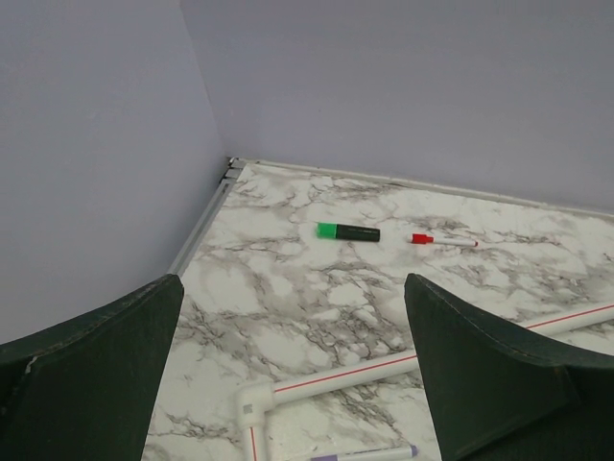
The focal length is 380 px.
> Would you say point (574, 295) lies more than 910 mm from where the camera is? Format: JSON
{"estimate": false}
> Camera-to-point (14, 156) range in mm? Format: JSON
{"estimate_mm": 368}
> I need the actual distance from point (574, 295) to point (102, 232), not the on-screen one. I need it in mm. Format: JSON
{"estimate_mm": 669}
